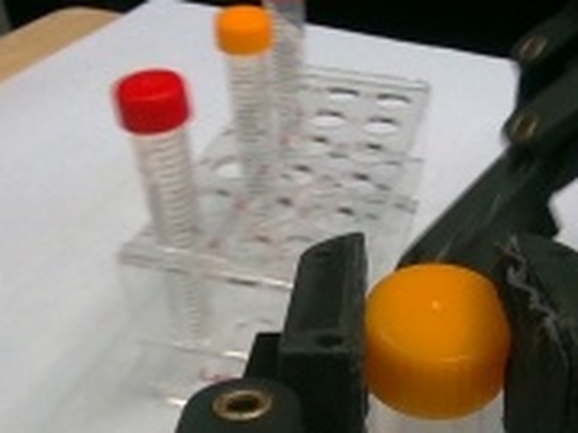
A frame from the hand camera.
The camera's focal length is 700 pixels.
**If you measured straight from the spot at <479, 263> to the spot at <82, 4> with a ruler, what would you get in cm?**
Straight line: 151.9cm.

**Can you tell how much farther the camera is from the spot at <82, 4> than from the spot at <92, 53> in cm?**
Something like 97.2cm.

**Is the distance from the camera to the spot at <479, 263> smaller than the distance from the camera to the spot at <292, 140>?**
yes

